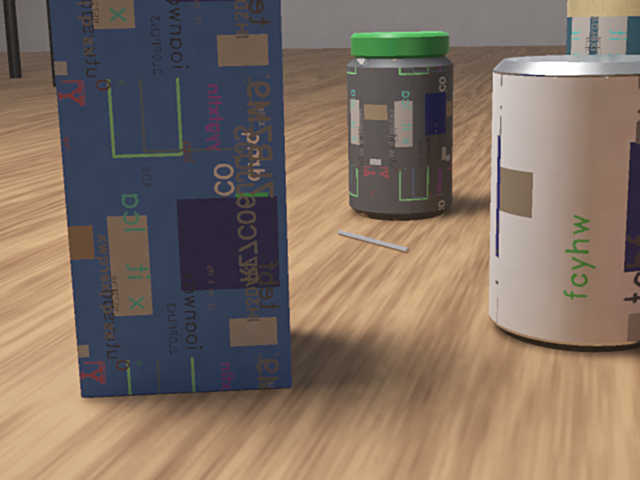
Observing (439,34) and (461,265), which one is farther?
(439,34)

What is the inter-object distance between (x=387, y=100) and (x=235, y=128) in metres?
0.291

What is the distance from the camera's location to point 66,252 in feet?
1.838

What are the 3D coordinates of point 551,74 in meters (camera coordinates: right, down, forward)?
(0.084, -0.060, 0.358)

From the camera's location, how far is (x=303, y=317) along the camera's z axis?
43.0 centimetres

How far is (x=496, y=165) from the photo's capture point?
15.34 inches

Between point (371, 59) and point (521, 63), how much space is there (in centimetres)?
24.6

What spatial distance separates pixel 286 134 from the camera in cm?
109.6

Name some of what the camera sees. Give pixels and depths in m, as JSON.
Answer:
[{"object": "can", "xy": [566, 201], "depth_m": 0.364}]

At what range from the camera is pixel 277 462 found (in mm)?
291

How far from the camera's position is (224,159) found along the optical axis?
0.328 metres

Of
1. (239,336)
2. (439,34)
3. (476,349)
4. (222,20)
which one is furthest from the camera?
(439,34)

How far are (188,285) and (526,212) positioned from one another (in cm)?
13.2

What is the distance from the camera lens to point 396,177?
0.614 m

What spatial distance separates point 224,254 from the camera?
33.5 centimetres

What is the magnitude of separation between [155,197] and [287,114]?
3.283 feet

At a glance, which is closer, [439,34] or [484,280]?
[484,280]

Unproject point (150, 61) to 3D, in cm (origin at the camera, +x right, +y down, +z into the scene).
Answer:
(-5.5, -5.8, 31.9)
